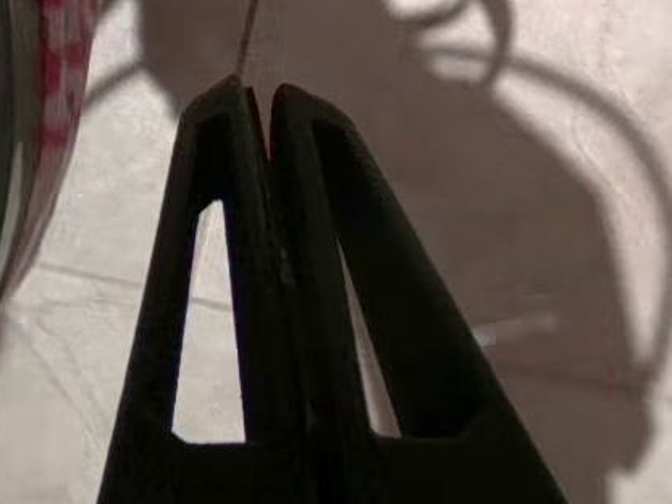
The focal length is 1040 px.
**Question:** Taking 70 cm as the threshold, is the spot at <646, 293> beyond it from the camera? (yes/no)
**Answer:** No

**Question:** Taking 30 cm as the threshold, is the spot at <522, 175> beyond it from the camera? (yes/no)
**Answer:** Yes

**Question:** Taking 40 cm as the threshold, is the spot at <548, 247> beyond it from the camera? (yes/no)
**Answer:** Yes

